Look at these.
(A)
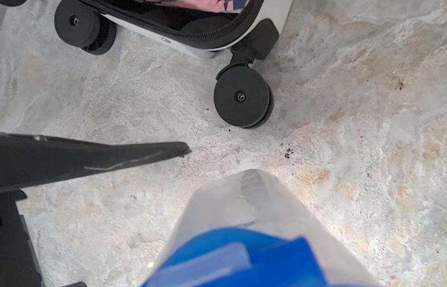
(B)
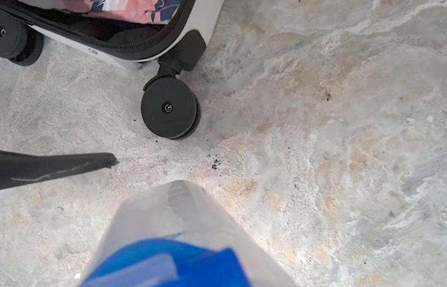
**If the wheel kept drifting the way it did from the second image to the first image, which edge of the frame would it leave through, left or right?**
right

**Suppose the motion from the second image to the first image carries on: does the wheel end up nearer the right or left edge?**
right

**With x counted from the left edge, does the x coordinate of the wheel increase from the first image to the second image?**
no

